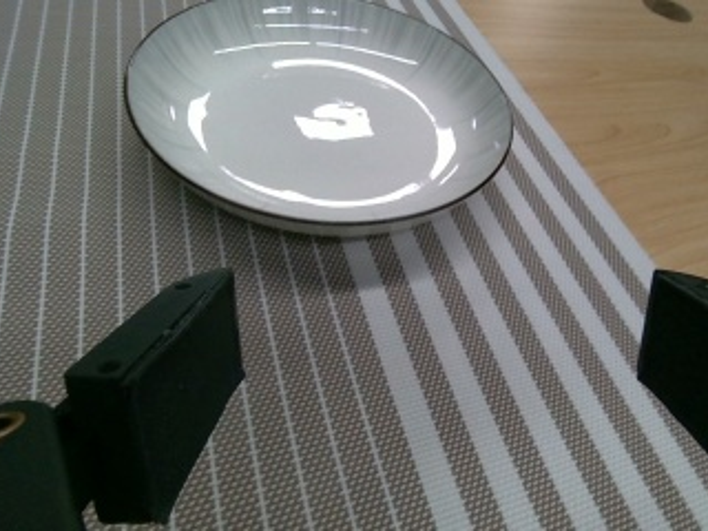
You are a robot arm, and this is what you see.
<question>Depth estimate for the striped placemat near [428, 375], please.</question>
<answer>About 0.180 m from the camera.</answer>
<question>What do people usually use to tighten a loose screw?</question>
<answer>A screwdriver</answer>
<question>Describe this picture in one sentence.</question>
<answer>A shiny, pale round dish with a dark rim sits on a striped grey and white woven mat on a wooden surface, with black gripper fingers in the foreground.</answer>
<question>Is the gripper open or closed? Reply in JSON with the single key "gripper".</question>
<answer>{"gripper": "open"}</answer>
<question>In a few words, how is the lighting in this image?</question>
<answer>Indoor light with bright reflections</answer>
